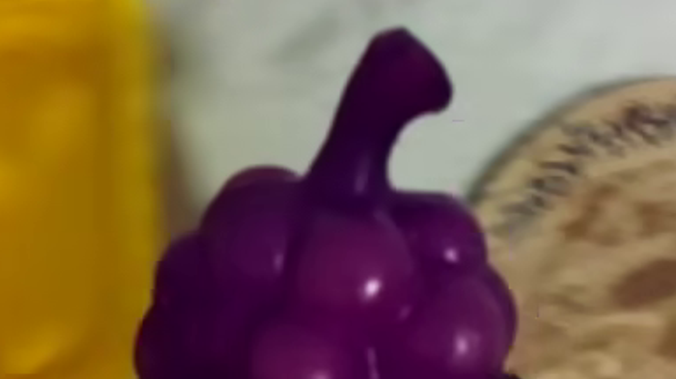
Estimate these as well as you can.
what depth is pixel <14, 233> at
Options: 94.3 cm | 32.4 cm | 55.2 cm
32.4 cm
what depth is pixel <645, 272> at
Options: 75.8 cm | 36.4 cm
36.4 cm
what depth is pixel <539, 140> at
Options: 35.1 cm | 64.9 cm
35.1 cm
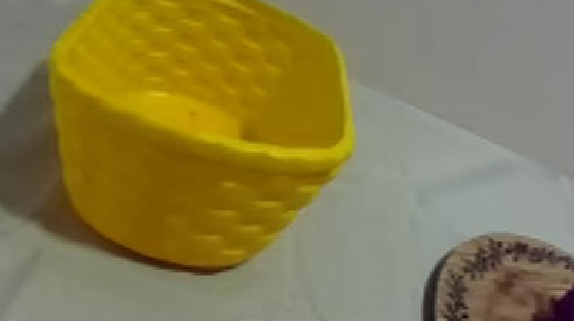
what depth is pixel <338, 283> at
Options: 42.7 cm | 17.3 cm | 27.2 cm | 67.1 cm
42.7 cm
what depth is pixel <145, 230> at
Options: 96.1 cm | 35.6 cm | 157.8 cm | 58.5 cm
35.6 cm
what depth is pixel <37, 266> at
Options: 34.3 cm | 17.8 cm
34.3 cm
